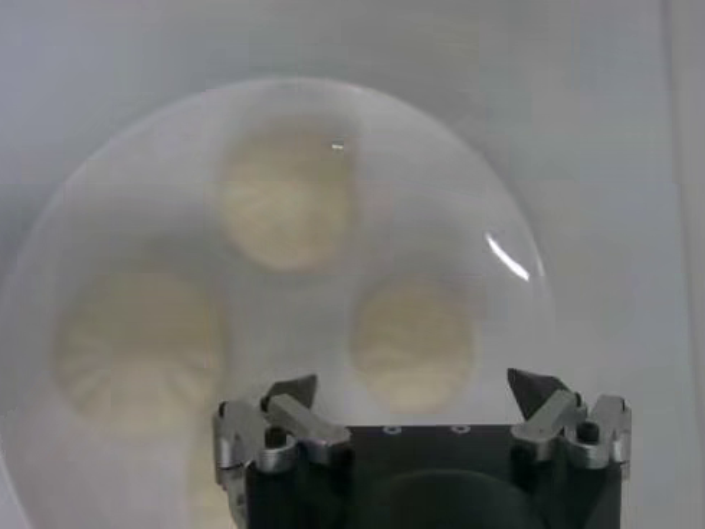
Operator: How wide is the baozi located at (413,344), so I know how far to open the claw?
Robot: 85 mm.
Operator: Please tell me the depth of the baozi located at (413,344) as seen from the camera.
Robot: 319 mm.
